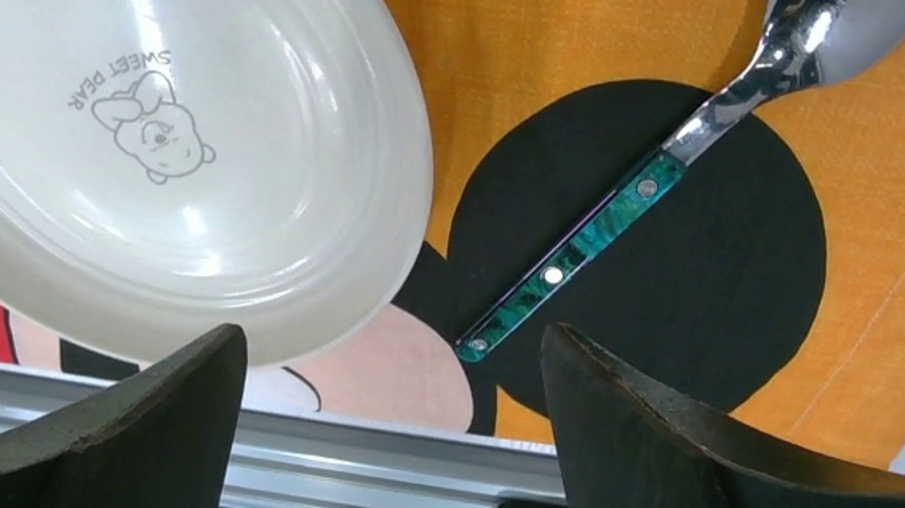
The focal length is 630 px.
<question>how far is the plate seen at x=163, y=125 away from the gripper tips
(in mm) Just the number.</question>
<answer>118</answer>
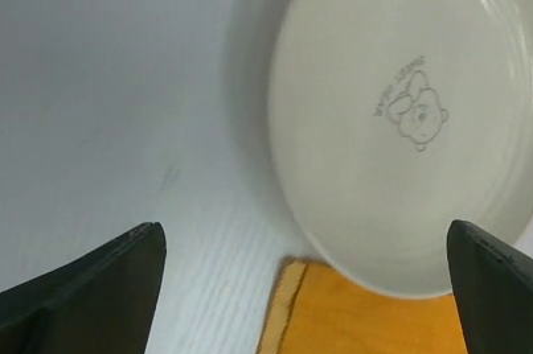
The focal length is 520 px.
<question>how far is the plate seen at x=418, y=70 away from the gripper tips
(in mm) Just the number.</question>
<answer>164</answer>
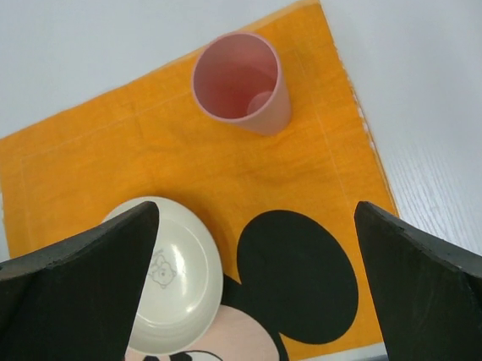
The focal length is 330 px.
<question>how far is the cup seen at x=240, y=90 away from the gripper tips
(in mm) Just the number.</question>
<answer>270</answer>
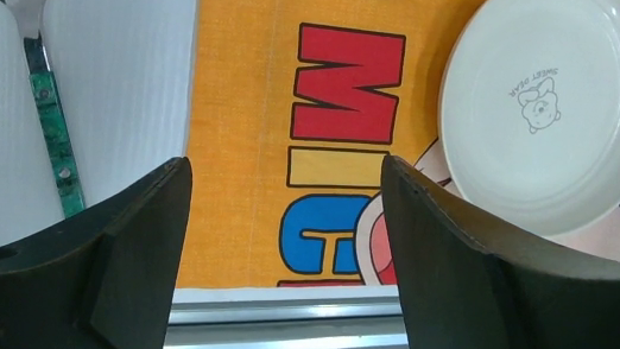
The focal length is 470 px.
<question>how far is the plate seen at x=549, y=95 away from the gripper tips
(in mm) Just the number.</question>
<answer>285</answer>
